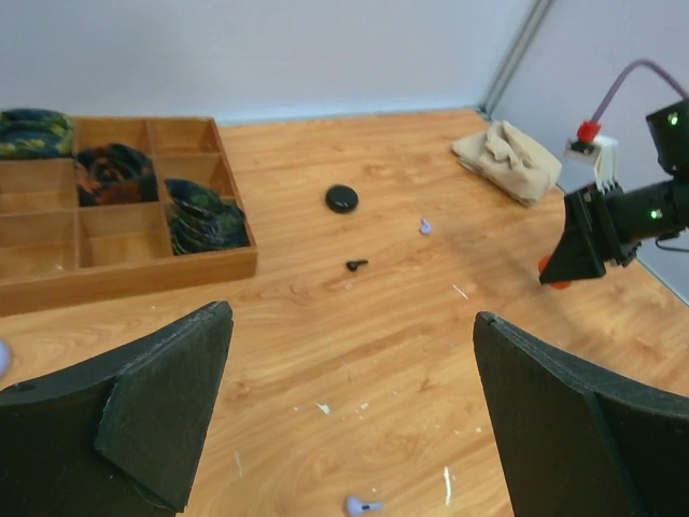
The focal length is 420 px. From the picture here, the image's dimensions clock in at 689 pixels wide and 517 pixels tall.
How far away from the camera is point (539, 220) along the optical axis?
28.64 inches

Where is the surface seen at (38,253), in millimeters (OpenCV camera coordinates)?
(-333, -9, 442)

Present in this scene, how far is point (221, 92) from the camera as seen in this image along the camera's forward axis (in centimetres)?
66.3

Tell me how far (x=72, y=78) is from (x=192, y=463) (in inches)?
24.22

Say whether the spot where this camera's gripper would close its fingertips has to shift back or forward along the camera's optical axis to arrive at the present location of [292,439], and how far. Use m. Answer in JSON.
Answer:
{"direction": "forward", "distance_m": 0.240}

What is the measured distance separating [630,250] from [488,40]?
23.55 inches

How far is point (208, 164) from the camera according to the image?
55.4 cm

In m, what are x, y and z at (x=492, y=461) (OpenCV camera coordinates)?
(0.143, 0.202, 0.423)

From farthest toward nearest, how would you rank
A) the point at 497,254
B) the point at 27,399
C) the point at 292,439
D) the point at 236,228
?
1. the point at 497,254
2. the point at 236,228
3. the point at 292,439
4. the point at 27,399

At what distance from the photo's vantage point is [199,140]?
0.610 m

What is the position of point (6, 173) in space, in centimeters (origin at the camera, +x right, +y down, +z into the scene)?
(-38.4, -9.9, 46.3)

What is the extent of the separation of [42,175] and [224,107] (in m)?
0.298

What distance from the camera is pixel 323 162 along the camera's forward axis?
2.226 ft

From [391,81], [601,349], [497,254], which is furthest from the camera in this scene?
[391,81]

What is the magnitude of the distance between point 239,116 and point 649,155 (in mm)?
732

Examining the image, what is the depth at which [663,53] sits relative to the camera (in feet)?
2.295

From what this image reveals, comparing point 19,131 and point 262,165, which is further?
point 262,165

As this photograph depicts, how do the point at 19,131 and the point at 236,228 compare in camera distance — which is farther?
the point at 19,131

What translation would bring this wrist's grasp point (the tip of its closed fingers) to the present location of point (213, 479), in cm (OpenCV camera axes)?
(-11.5, 16.5, 20.3)

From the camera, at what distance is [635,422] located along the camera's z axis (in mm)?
62

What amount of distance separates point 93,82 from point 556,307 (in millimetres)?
712

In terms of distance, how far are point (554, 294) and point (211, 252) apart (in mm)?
479

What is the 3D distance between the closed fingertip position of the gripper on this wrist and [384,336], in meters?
0.349

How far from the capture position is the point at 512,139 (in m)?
0.806

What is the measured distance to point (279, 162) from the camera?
0.650 meters

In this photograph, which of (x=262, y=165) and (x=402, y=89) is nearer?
(x=262, y=165)

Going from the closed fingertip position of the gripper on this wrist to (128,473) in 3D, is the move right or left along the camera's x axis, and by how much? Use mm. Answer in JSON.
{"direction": "left", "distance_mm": 44}
